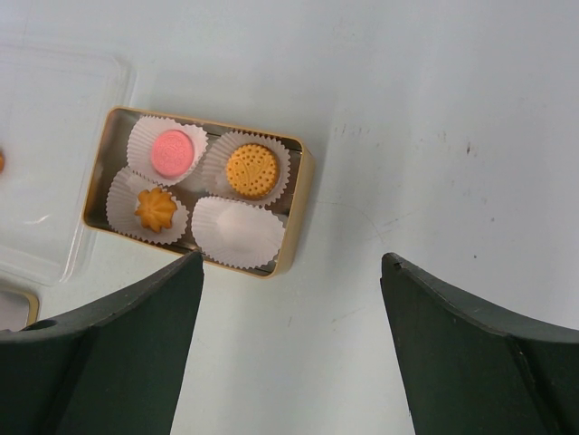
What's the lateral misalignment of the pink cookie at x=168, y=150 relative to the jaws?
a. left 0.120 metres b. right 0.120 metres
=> a
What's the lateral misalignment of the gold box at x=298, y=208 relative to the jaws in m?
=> right 0.006 metres
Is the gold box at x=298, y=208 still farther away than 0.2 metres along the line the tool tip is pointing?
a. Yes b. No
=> b
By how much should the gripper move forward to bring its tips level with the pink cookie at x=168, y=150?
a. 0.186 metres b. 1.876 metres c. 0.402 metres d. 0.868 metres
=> a
